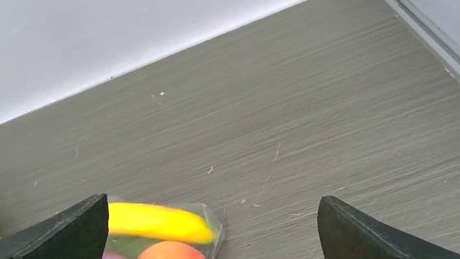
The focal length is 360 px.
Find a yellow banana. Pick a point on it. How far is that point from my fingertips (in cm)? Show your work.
Where the fingertips would meet: at (211, 203), depth ~ 14.9 cm
Yellow banana: at (131, 219), depth ~ 37.3 cm
Forward = object depth - fingertip depth = 37.3 - 14.9 = 22.4 cm
Right of the fingertips ~ -8.6 cm
Down from the fingertips ~ 4.4 cm
Distance = sqrt(forward**2 + right**2 + down**2) = sqrt(22.4**2 + (-8.6)**2 + 4.4**2) = 24.4 cm
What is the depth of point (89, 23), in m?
0.657
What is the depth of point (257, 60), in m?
0.594
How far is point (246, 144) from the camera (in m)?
0.493
